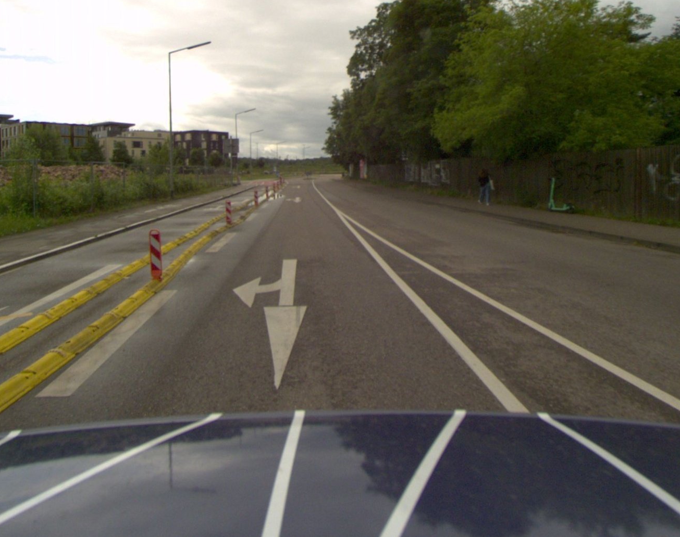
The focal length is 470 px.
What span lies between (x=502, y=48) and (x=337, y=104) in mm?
48364

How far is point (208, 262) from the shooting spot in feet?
28.9

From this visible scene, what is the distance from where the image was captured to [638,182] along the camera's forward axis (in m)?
13.7

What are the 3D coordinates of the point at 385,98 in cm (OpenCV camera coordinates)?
(257, -982, 2650)

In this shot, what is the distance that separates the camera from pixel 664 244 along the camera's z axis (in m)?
10.7

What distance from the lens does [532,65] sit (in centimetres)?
1654

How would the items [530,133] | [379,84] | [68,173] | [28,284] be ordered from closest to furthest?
[28,284] → [530,133] → [379,84] → [68,173]

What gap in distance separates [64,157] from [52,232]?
60.8m

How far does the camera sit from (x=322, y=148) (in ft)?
220

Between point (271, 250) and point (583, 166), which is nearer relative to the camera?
point (271, 250)

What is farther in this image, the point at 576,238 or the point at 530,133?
the point at 530,133

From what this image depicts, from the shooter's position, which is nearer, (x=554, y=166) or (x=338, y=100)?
(x=554, y=166)

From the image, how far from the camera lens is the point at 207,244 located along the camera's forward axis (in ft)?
34.8

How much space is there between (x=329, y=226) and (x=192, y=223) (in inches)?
197

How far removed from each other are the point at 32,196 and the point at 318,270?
34.6 ft

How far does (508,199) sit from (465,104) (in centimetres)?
422

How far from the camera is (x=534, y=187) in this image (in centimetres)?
1865

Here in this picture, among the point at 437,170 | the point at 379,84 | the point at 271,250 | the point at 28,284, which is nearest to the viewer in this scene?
the point at 28,284

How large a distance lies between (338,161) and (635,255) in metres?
61.9

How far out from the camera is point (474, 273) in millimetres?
8010

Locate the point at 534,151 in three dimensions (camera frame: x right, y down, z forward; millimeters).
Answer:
(7357, -4546, 18321)

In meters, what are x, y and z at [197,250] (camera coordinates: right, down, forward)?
(-3.00, -0.39, 9.80)

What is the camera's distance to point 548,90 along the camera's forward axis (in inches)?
637
